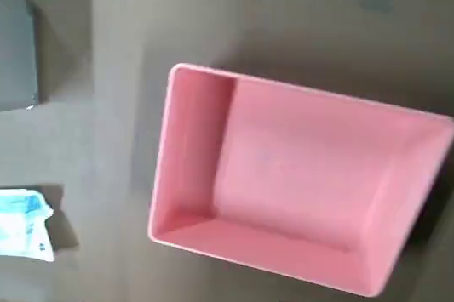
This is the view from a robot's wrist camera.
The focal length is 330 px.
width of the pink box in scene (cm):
32
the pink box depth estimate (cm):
50
